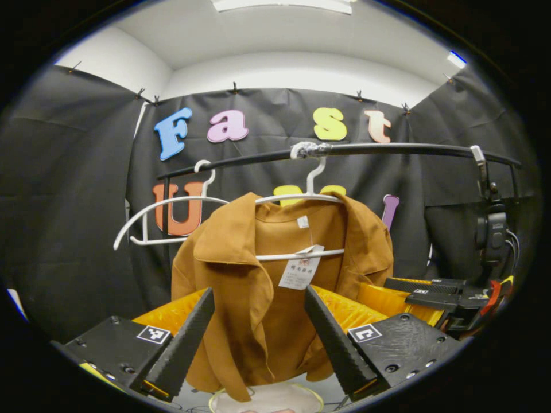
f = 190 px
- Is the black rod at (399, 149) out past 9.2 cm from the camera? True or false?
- True.
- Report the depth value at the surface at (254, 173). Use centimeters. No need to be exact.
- About 84 cm.
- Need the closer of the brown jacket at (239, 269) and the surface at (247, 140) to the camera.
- The brown jacket at (239, 269).
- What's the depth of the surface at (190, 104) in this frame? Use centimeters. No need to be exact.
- About 89 cm.
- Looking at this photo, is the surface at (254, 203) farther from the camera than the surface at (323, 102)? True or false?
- False.
